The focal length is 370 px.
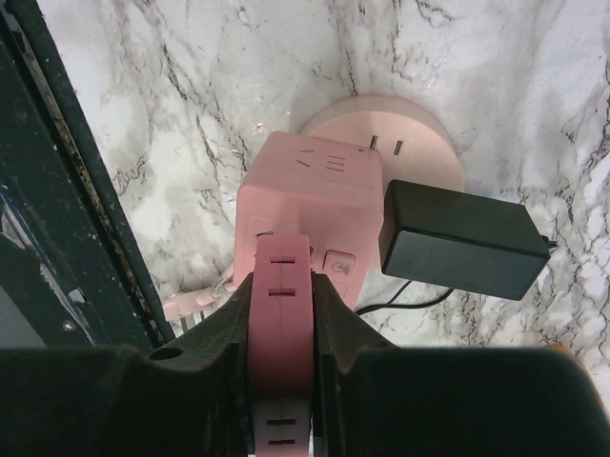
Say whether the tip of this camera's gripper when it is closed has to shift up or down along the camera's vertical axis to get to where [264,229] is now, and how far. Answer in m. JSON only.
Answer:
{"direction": "up", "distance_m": 0.020}

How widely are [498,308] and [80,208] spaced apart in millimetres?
325

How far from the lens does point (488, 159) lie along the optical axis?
21.5 cm

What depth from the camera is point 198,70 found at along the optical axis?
0.688 feet

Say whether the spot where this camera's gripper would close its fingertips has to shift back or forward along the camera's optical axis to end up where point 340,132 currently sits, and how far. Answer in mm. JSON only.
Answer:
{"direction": "forward", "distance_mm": 40}

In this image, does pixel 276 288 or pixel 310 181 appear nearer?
pixel 276 288

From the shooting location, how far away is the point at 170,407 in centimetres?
3.8

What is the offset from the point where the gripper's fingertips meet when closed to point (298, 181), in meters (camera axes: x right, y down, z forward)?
(0.002, -0.040, 0.003)

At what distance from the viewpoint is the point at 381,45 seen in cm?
18.9

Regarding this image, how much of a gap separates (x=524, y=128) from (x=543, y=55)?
37 mm

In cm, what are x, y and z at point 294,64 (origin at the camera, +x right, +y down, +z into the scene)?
(-0.8, -9.0, 20.1)

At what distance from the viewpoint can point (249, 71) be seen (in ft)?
0.676

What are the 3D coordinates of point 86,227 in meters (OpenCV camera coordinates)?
(-0.175, -0.003, 0.292)

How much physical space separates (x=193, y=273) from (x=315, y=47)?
19.5 cm

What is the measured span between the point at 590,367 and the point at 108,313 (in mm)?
423

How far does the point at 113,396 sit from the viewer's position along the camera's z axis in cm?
3.1

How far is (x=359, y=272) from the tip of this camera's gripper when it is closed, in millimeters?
32

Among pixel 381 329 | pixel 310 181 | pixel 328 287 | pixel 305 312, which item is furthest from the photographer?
pixel 381 329

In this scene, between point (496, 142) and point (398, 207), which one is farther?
point (496, 142)

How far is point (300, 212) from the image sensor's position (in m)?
0.149

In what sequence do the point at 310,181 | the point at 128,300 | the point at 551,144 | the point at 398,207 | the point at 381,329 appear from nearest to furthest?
the point at 310,181
the point at 398,207
the point at 551,144
the point at 381,329
the point at 128,300

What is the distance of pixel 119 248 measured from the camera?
308mm

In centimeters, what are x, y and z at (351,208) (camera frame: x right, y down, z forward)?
(1.7, -0.9, 14.5)

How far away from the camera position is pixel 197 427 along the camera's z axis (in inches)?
1.89

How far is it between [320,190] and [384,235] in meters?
0.053

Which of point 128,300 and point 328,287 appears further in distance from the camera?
point 128,300

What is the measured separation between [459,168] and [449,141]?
0.074ft
